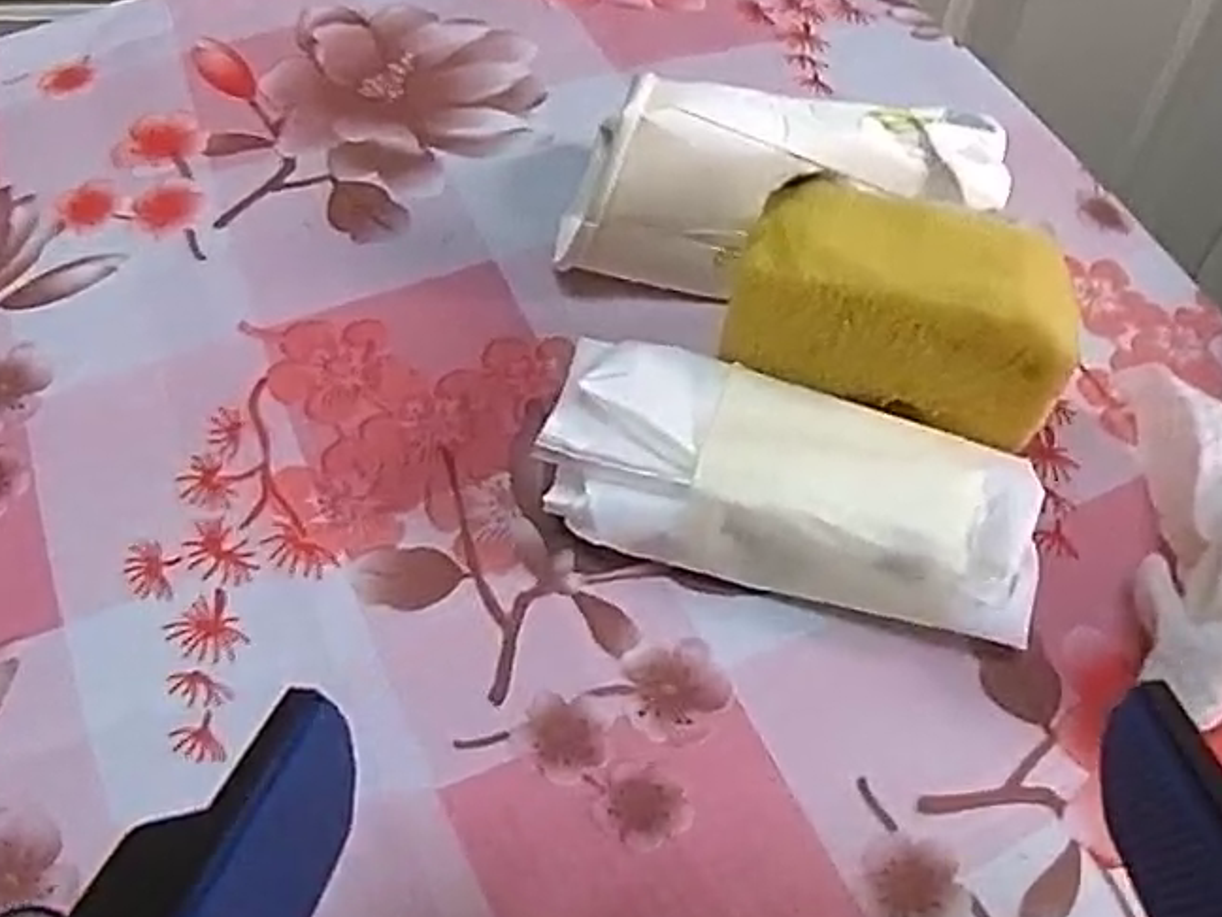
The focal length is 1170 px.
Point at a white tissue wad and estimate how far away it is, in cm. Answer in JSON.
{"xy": [696, 463], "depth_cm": 20.8}
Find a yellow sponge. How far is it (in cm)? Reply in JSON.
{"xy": [917, 310], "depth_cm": 21.1}
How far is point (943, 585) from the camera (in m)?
0.207
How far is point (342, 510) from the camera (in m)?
0.220
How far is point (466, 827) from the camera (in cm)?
18.7
